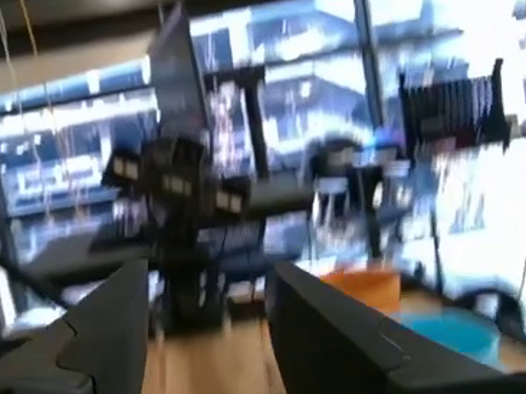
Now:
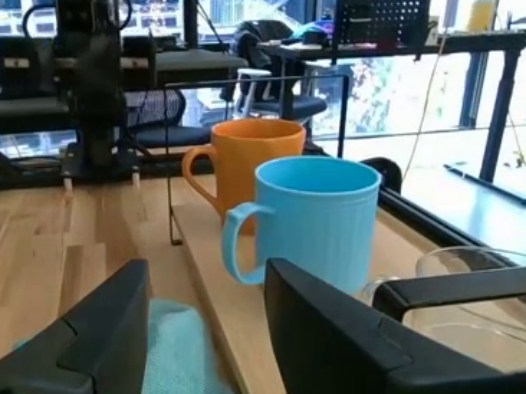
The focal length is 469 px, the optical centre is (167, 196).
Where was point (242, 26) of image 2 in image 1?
[310, 144]
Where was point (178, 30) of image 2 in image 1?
[248, 156]
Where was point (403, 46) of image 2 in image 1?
[485, 138]
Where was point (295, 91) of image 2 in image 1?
[376, 198]
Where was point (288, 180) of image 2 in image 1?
hidden
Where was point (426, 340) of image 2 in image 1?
on the gripper
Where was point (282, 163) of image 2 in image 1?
hidden
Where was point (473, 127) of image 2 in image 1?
out of view
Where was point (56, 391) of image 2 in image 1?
on the gripper
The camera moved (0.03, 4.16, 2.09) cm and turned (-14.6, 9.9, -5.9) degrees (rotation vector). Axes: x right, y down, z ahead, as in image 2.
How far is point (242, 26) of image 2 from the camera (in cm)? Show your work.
Match in image 1: (310, 144)
Lens distortion: small
With the camera's turn undone = (310, 144) rotated by (14.6, -9.9, 5.9) degrees = (241, 33)
Parallax in y = 33 - 26 = 7 px, too small to triangulate
Depth by eye ≈ 382.7 cm
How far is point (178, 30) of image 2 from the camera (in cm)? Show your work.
Match in image 1: (248, 156)
Lens distortion: small
With the camera's turn undone = (248, 156) rotated by (14.6, -9.9, 5.9) degrees = (178, 37)
Parallax in y = 37 - 30 = 7 px, too small to triangulate
Depth by eye ≈ 160.6 cm
